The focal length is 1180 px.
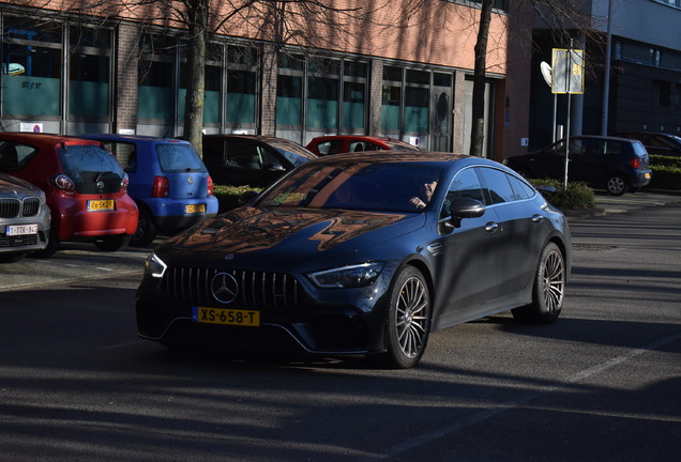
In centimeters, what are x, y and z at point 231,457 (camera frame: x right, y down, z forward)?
(-52, 109, 568)

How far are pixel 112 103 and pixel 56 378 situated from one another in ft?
58.1

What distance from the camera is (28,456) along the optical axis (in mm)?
5660

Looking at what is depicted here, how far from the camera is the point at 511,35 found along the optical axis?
40.4m

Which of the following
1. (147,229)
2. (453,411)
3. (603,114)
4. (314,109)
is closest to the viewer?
(453,411)

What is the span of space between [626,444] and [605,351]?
2890 mm

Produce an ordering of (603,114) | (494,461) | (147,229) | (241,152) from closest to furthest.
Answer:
1. (494,461)
2. (147,229)
3. (241,152)
4. (603,114)

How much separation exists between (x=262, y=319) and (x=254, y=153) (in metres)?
13.9

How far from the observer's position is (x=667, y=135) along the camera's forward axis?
40.4m

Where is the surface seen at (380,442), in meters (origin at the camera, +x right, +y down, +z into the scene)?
(0.20, 1.08, 6.02)

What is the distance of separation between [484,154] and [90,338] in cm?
3057

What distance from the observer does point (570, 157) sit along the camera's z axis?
106ft

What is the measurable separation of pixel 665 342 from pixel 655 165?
28.5m

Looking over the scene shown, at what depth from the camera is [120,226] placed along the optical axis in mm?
14828

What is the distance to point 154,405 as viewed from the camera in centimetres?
678

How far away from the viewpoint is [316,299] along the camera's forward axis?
748cm

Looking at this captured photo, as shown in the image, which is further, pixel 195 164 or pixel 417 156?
pixel 195 164

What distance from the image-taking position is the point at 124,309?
1087cm

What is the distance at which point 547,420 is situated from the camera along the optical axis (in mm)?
6605

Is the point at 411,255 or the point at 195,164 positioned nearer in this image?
the point at 411,255

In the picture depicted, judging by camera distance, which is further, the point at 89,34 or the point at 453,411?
the point at 89,34

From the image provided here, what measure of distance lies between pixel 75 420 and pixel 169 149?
1039 cm

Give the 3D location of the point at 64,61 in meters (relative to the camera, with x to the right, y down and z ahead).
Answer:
(-5.46, -3.36, 23.44)
